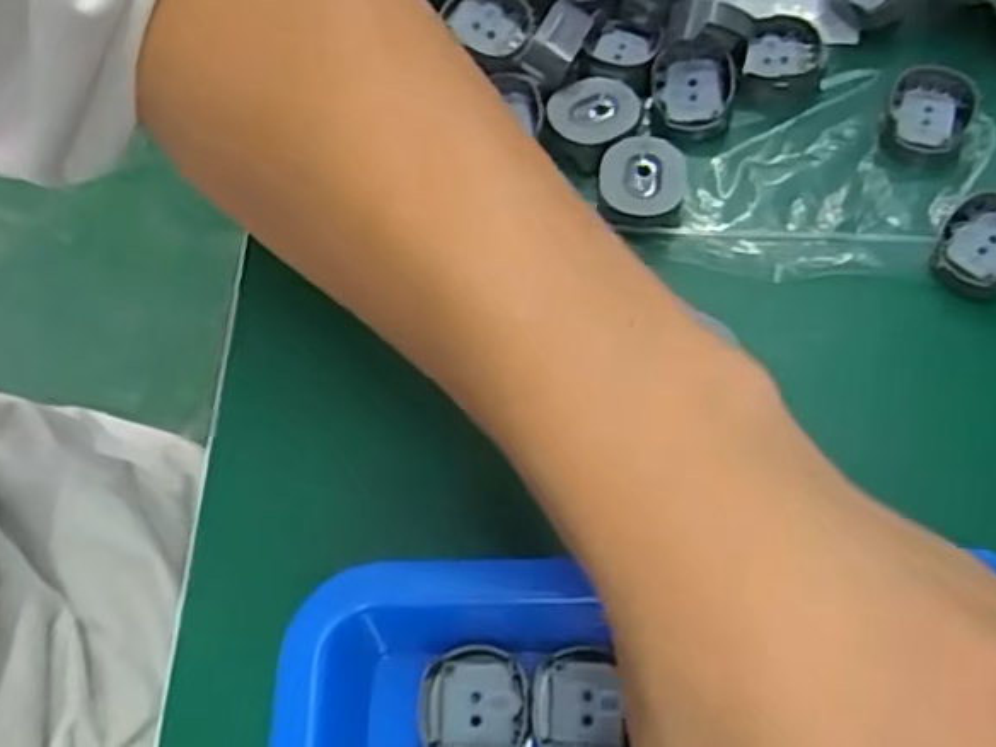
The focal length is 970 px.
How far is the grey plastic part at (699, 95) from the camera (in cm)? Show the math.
Opposite edges: (696, 37), (696, 141)
Real size ≈ 3.2 cm
Size in pixels = 141 − 37 = 104 px
Distance = focal length × real size ÷ size in pixels = 970 × 3.2 ÷ 104 = 29.8 cm
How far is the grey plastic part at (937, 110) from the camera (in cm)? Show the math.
Opposite edges: (886, 110), (975, 110)
Real size ≈ 2.7 cm
Size in pixels = 975 − 886 = 89 px
Distance = focal length × real size ÷ size in pixels = 970 × 2.7 ÷ 89 = 29.4 cm
